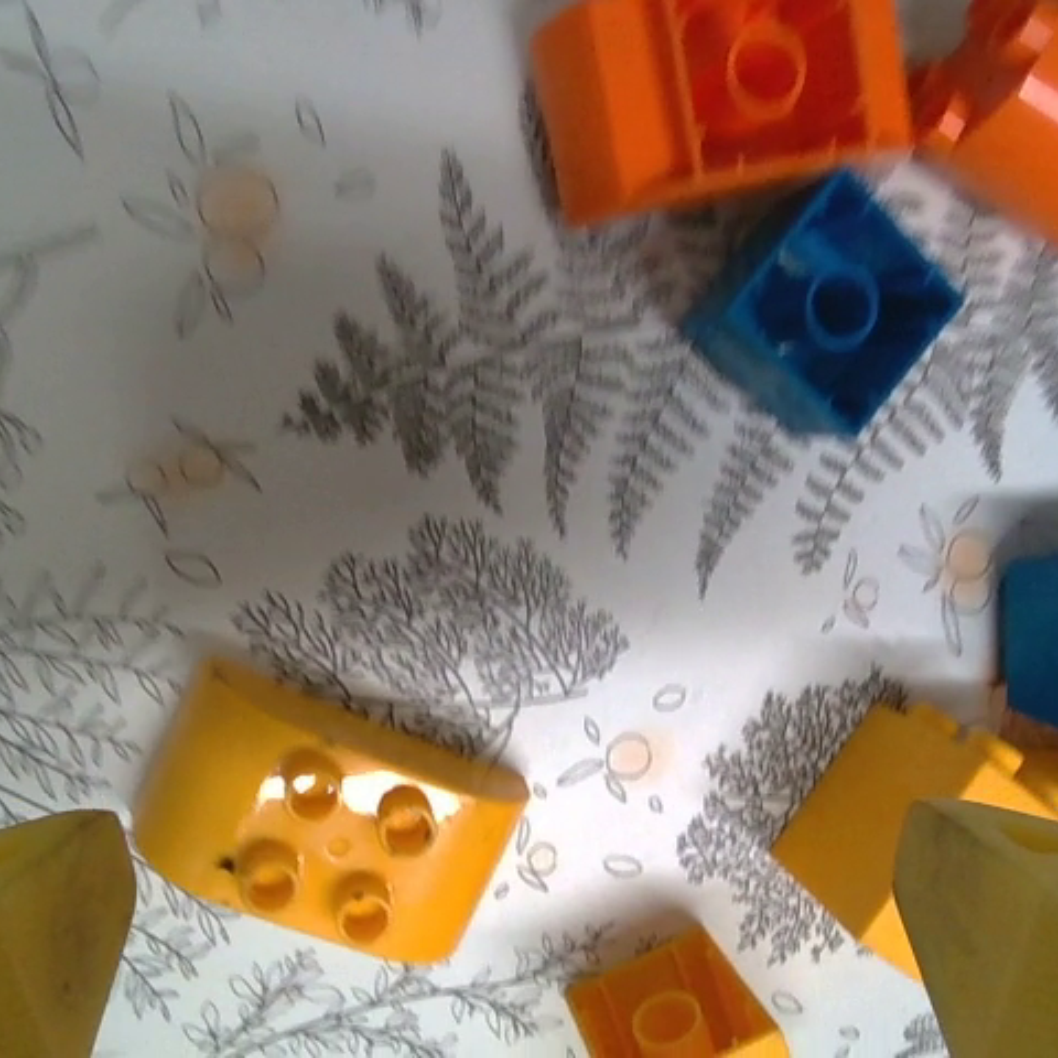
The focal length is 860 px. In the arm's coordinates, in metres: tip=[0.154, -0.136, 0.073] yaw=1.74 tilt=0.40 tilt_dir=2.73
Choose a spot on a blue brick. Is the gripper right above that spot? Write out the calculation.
Blue brick: pixel (832, 298)
Spot straight below the gripper: (429, 679)
Error right in the picture ≈ 0.067 m
Error up in the picture ≈ 0.066 m
Picture right, in the arm's axes = (cos(yaw), sin(yaw)) = (cos(1.74), sin(1.74)) = (-0.168, 0.986)
Picture up, in the arm's axes = (-sin(yaw), cos(yaw)) = (-0.986, -0.168)
Move = error right · picture right + error up · picture up = 0.067 · (-0.168, 0.986) + 0.066 · (-0.986, -0.168) = (-0.076, 0.055) m
Target = tip + move = (0.154, -0.136) + (-0.076, 0.055) = (0.078, -0.081) m
Distance to move = √((-0.076)² + 0.055²) = 0.094 m
Lined up (within 0.02 m)? 0.094 ≥ 0.02, so no
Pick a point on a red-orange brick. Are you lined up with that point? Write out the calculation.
Red-orange brick: pixel (721, 91)
Spot straight below the gripper: (429, 679)
Error right in the picture ≈ 0.046 m
Error up in the picture ≈ 0.098 m
Picture right, in the arm's axes = (cos(yaw), sin(yaw)) = (cos(1.74), sin(1.74)) = (-0.168, 0.986)
Picture up, in the arm's axes = (-sin(yaw), cos(yaw)) = (-0.986, -0.168)
Move = error right · picture right + error up · picture up = 0.046 · (-0.168, 0.986) + 0.098 · (-0.986, -0.168) = (-0.104, 0.029) m
Target = tip + move = (0.154, -0.136) + (-0.104, 0.029) = (0.050, -0.107) m
Distance to move = √((-0.104)² + 0.029²) = 0.108 m
Lined up (within 0.02 m)? 0.108 ≥ 0.02, so no
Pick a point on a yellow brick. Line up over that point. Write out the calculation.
Yellow brick: pixel (338, 823)
Spot straight below the gripper: (429, 679)
Error right in the picture ≈ -0.018 m
Error up in the picture ≈ -0.017 m
Picture right, in the arm's axes = (cos(yaw), sin(yaw)) = (cos(1.74), sin(1.74)) = (-0.168, 0.986)
Picture up, in the arm's axes = (-sin(yaw), cos(yaw)) = (-0.986, -0.168)
Move = error right · picture right + error up · picture up = -0.018 · (-0.168, 0.986) + (-0.017) · (-0.986, -0.168) = (0.020, -0.015) m
Target = tip + move = (0.154, -0.136) + (0.020, -0.015) = (0.174, -0.151) m
Distance to move = √(0.020² + (-0.015)²) = 0.025 m
Already lined up (within 0.02 m)? 0.025 ≥ 0.02, so no
